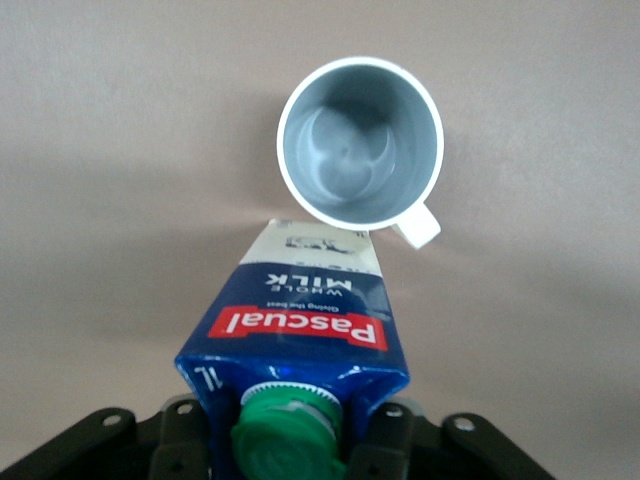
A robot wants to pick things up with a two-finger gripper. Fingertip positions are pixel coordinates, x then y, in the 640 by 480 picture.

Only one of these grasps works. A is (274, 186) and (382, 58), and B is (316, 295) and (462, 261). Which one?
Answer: A

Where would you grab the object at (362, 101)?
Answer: [[289, 91], [367, 232]]

